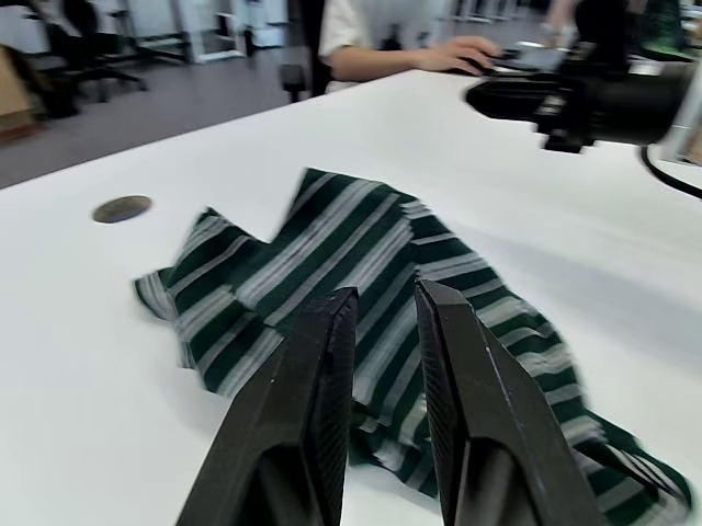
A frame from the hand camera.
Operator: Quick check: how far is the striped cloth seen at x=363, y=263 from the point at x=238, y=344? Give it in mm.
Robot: 91 millimetres
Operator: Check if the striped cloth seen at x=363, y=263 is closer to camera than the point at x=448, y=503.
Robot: Nope
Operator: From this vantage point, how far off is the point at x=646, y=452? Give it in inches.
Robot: 7.5 inches
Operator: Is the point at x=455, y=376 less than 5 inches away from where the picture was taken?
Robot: Yep
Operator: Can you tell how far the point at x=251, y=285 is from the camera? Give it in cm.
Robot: 20.5 centimetres
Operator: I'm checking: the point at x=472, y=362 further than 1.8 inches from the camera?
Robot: Yep
